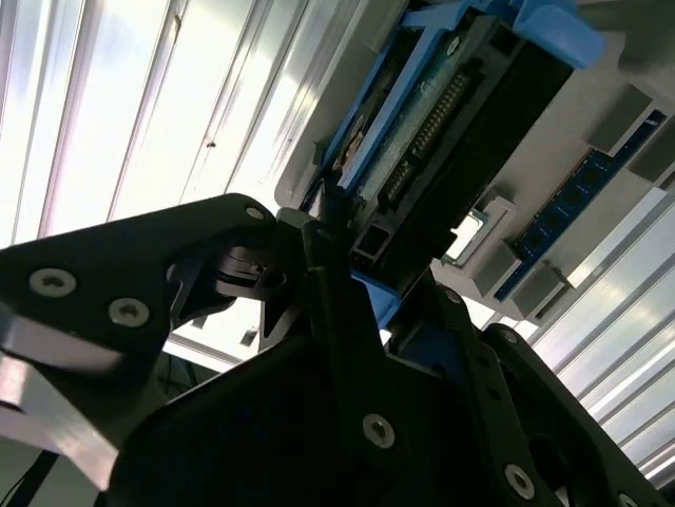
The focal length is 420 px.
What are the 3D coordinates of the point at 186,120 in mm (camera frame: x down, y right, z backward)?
(-77, -89, -248)

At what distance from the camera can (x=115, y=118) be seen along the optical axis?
9.73 inches

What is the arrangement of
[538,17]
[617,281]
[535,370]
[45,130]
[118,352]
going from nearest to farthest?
[118,352], [538,17], [535,370], [45,130], [617,281]

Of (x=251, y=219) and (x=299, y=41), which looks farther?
(x=299, y=41)

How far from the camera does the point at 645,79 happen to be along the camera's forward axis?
0.229 metres

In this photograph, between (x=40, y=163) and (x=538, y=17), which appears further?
(x=40, y=163)

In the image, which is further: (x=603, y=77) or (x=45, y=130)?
(x=45, y=130)

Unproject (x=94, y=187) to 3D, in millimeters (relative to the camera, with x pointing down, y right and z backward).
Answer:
(-41, -156, -269)

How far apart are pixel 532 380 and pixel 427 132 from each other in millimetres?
71

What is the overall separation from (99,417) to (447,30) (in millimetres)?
126

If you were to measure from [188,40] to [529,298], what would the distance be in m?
0.266

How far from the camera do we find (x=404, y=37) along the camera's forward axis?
17.7 centimetres

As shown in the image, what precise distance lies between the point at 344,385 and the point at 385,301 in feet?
0.173

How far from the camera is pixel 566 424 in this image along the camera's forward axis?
0.098 metres

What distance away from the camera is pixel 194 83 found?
23.8 cm

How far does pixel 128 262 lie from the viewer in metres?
0.079

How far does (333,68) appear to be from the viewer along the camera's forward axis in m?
0.233

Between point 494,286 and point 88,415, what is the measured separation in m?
0.250

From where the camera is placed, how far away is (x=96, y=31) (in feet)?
0.736

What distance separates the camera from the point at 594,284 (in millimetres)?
305

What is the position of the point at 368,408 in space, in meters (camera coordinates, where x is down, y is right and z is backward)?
(0.027, 0.006, -0.070)

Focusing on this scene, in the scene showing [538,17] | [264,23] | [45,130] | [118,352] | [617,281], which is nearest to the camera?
[118,352]
